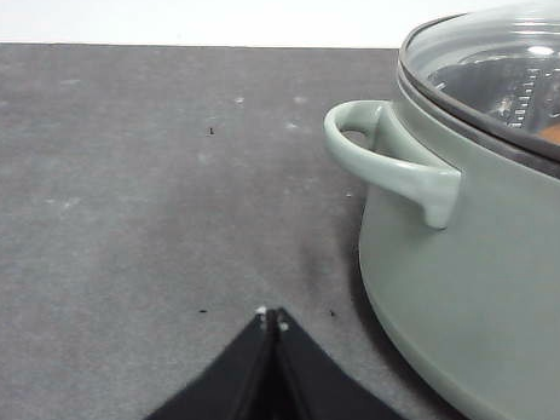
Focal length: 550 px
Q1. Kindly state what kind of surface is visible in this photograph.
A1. The surface is flat, grey and mottled, with a few small specks on it.

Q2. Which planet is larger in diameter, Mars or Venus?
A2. Venus is larger.

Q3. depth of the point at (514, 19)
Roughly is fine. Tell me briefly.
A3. Somewhere near 32 centimetres.

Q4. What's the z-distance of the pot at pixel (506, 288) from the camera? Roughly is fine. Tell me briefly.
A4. 20 centimetres or so.

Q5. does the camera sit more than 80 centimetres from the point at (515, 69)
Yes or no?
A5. no

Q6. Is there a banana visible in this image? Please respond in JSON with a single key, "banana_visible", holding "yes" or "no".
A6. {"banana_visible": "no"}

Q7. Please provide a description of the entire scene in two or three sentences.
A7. A pale green pot with a loop-shaped side handle and a clear, dark-rimmed lid stands at the right, partly outside the frame. Most of the view is a mottled grey surface with a few small dark specks, and a bright white area lies beyond its far edge. The dark tips of a gripper extend into the view from the bottom.

